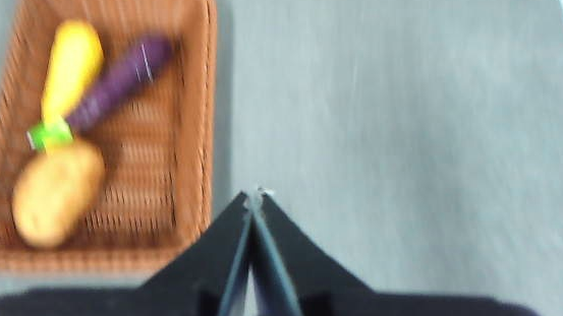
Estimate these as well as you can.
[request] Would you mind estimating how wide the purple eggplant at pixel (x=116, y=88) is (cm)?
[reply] Roughly 3 cm
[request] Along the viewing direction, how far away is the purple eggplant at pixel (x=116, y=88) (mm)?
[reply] Roughly 441 mm
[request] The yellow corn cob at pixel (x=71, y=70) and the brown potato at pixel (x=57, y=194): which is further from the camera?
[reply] The yellow corn cob
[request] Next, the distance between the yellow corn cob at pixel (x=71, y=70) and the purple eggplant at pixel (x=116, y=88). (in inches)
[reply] Roughly 2 in
